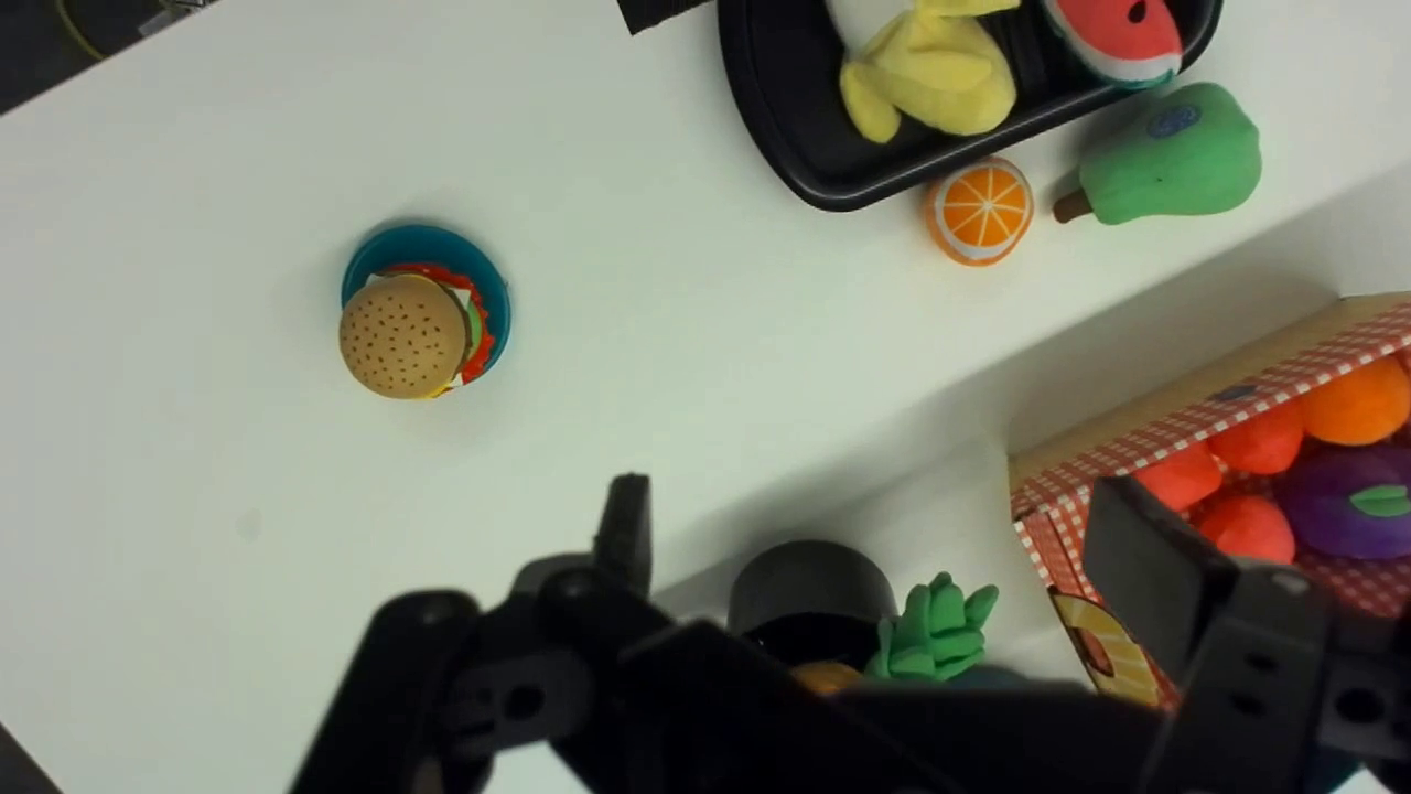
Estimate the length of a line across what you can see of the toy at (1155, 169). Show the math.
Physical span ≈ 5.4 cm
Opposite edges: (1149, 110), (1161, 214)
Span in the image = √((1161 − 1149)² + (214 − 110)²) = 105 px
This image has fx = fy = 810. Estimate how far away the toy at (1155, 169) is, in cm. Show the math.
Distance = focal length × physical span / span in the image = 810 × 5.4 / 105 = 41.7 cm
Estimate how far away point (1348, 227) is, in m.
0.478
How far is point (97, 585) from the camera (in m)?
0.540
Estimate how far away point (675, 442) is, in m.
0.513
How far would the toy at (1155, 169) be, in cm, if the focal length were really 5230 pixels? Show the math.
Distance = focal length × physical span / span in the image = 5230 × 5.4 / 105 = 269.0 cm
